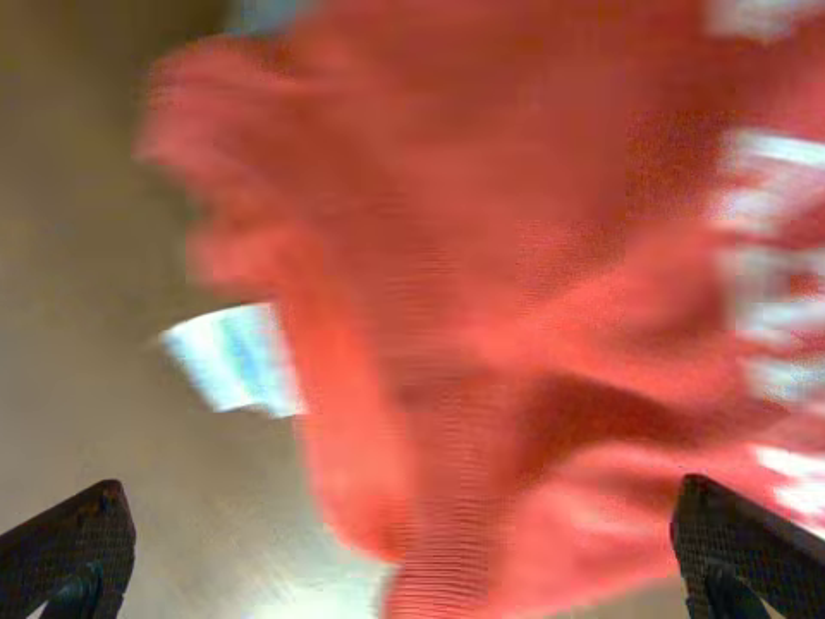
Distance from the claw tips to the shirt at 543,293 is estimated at 7.8 cm.
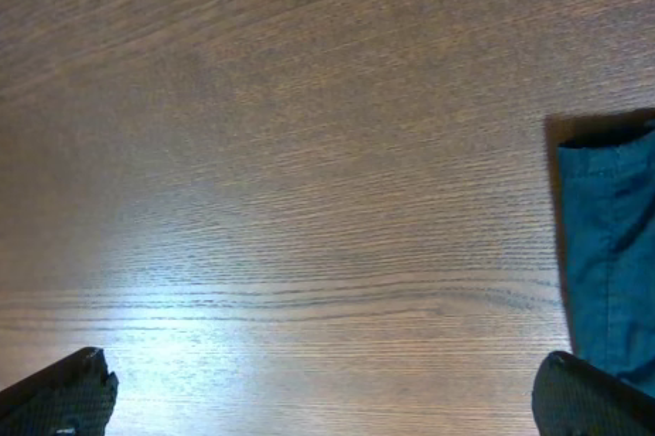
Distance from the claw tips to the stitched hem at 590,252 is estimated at 16.8 cm.
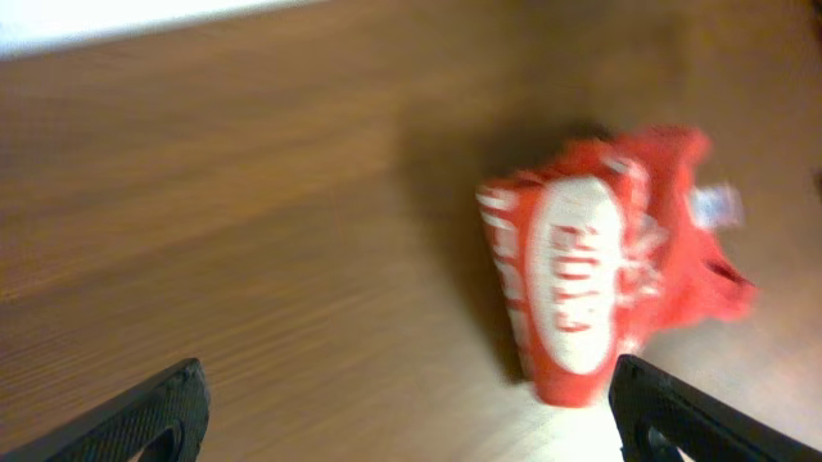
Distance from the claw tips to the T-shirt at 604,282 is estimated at 23.6 cm.
